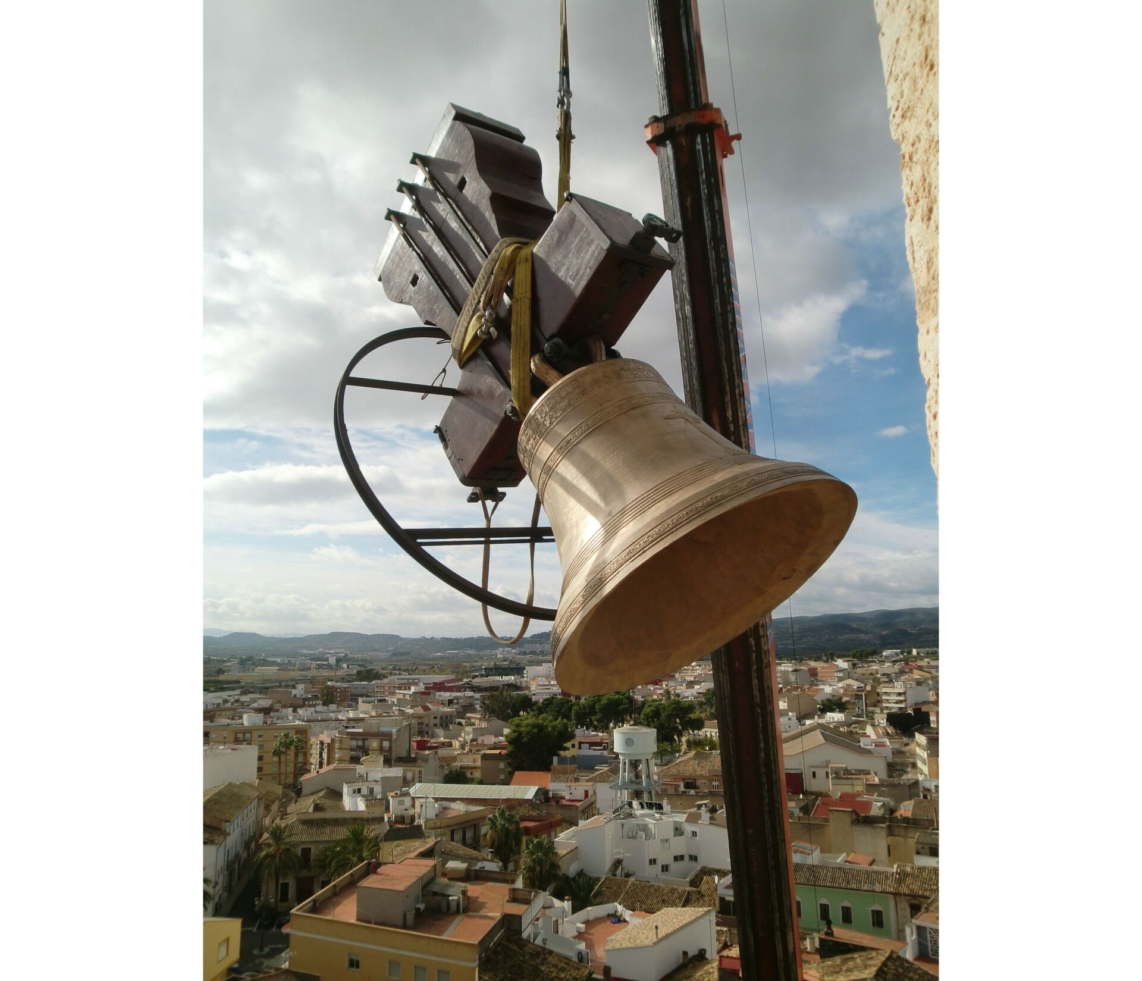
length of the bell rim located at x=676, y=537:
0.91 metres
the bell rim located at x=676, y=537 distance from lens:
2.69 metres
